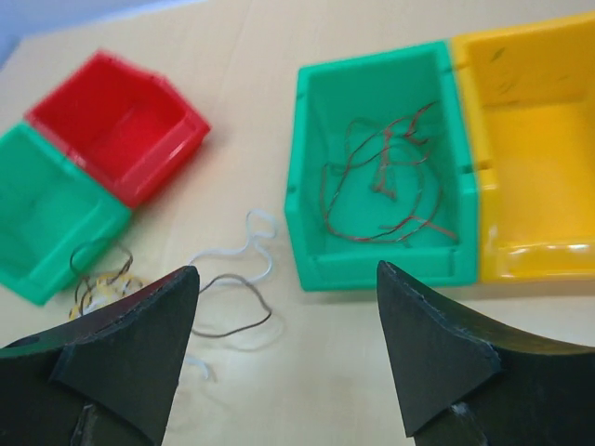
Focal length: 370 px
Which one is closer to the lens, the spot at 452,190 or the spot at 152,413, in this image? Format: JSON Answer: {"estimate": "spot at 152,413"}
Checking: how far is the spot at 580,301 from my camera right now? Measure in m. Format: JSON Answer: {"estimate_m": 0.241}
How far would I have to move to get from the spot at 580,301 to the spot at 511,21 in a straight line? Measure in m. Format: JSON Answer: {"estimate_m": 0.292}
How far from the camera would you say the spot at 104,347 is? Measure in m. Format: JSON Answer: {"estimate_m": 0.078}
Estimate the camera's range to the spot at 12,228. Measure in m. Format: JSON Answer: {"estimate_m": 0.432}
How far from the camera would you say the spot at 574,129 is? Measure in m. Format: JSON Answer: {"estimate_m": 0.295}
0.2m: is the spot at 511,21 farther than that from the camera? Format: JSON Answer: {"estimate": true}
What is the Euclidean distance between the spot at 452,190 and the spot at 574,129? Measure in m. Format: JSON Answer: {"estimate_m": 0.136}
